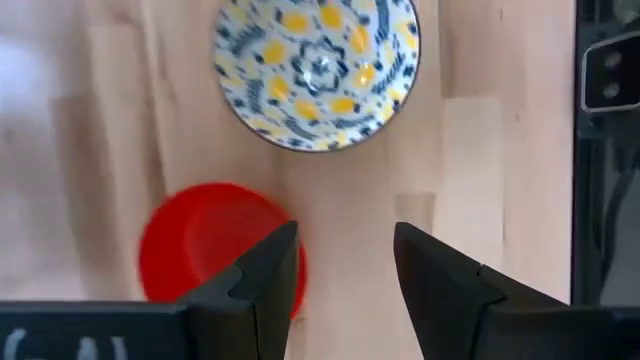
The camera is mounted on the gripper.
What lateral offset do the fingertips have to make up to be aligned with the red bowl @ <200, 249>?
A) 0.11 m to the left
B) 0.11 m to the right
A)
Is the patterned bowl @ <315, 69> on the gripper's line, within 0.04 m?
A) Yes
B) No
B)
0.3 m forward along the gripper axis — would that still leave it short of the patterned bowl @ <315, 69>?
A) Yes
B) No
B)
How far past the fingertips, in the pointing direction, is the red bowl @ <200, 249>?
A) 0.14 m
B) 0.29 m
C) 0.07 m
A)
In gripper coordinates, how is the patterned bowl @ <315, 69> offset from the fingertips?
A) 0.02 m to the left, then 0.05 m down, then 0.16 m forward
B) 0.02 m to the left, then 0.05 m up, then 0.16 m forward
B)
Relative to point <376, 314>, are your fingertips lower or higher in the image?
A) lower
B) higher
B)
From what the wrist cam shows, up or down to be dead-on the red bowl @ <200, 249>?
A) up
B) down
B)
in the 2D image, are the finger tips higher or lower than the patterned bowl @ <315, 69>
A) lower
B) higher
A)
